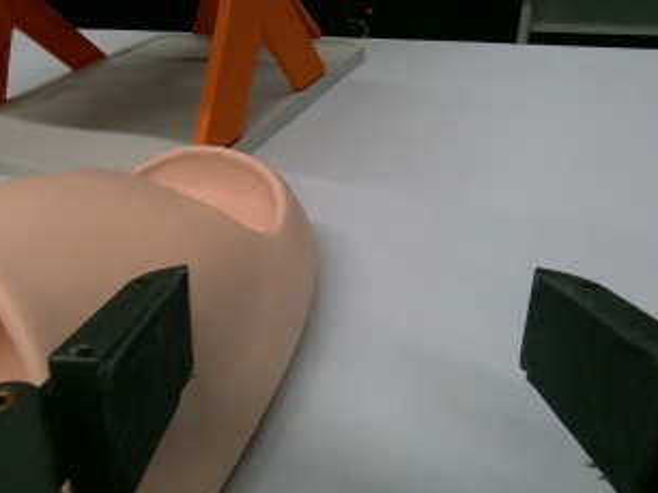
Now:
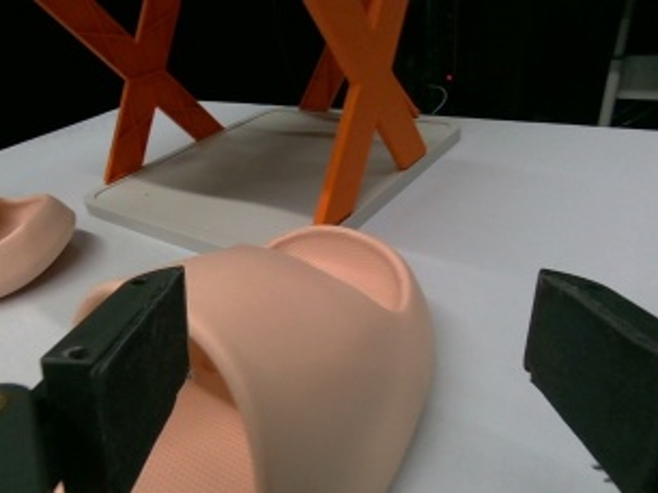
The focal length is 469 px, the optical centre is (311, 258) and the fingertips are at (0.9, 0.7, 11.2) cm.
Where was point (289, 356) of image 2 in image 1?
[106, 285]
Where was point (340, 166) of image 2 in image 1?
[219, 83]
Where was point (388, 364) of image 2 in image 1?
[251, 290]
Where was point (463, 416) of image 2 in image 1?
[349, 344]
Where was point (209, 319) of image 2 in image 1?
out of view
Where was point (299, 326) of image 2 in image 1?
[129, 250]
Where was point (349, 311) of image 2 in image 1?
[205, 234]
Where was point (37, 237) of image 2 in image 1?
out of view
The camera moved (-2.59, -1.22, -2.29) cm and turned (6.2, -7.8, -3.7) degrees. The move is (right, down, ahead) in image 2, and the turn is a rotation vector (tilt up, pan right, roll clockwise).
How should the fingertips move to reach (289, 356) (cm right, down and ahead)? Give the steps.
Match in image 1: (106, 285)
Lens distortion: small
Without the rotation = (106, 285) rotated by (-6.2, 7.8, 3.7) degrees = (174, 323)
Disparity in x = 174 - 289 = -115 px
Pixels from centre = 174 - 311 = -137 px
Depth = (focal length * move right - pixels from centre * move ahead) / disparity = (469 * (-2.59) - (-137) * (-2.29)) / (-115) = (-1214.71 - 313.73) / (-115) = -1528.44 / (-115) = 13.3 cm
Right of the camera = (x - centre x) * depth / focal length = (289 - 311) * 13.3 / 469 = -0.6 cm
Down from the camera = (y - centre y) * depth / focal length = (356 - 258) * 13.3 / 469 = 2.8 cm
Offset = (right, down, depth) - fingertips = (-0.6, 2.8, 13.3) - (0.9, 0.7, 11.2) = (-1.5, 2.1, 2.1) cm
Between the fingers? no
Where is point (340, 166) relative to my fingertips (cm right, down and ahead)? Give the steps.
Match in image 1: (219, 83)
Lens distortion: small
Without the rotation = (219, 83) rotated by (-6.2, 7.8, 3.7) degrees = (295, 138)
Disparity in x = 295 - 340 = -45 px
Pixels from centre = 295 - 311 = -16 px
Depth = (focal length * move right - pixels from centre * move ahead) / disparity = (469 * (-2.59) - (-16) * (-2.29)) / (-45) = (-1214.71 - 36.64) / (-45) = -1251.35 / (-45) = 27.8 cm
Right of the camera = (x - centre x) * depth / focal length = (340 - 311) * 27.8 / 469 = 1.7 cm
Down from the camera = (y - centre y) * depth / focal length = (166 - 258) * 27.8 / 469 = -5.5 cm
Offset = (right, down, depth) - fingertips = (1.7, -5.5, 27.8) - (0.9, 0.7, 11.2) = (0.8, -6.2, 16.6) cm
Between the fingers? no
